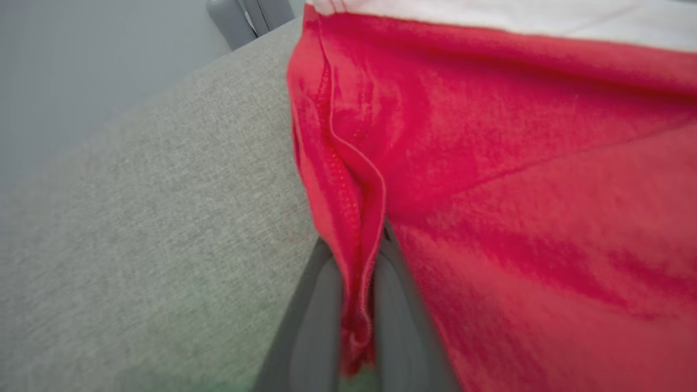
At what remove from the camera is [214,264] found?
0.297 ft

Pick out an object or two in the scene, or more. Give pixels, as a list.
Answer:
- garment (517, 191)

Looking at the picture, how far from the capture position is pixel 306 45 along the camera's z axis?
12.3 cm

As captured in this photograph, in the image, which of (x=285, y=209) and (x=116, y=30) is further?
(x=116, y=30)

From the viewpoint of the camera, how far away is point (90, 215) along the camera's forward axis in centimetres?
10.2

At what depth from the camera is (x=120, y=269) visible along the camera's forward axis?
0.093 m

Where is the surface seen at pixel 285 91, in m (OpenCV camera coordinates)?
(-0.028, -0.043, 0.118)

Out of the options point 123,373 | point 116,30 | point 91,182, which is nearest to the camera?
point 123,373

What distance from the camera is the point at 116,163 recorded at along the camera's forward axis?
0.111 metres

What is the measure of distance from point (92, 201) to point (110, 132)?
1.35 inches

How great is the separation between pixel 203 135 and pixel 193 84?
33mm

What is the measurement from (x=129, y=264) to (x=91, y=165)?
2.13 inches

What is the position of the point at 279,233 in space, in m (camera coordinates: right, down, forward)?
(-0.024, 0.016, 0.092)

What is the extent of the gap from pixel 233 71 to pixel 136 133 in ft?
0.170

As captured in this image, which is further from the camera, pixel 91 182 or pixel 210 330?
pixel 91 182

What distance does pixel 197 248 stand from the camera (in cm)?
9.3

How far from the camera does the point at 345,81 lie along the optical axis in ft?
0.386

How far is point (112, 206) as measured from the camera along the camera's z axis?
0.337 ft
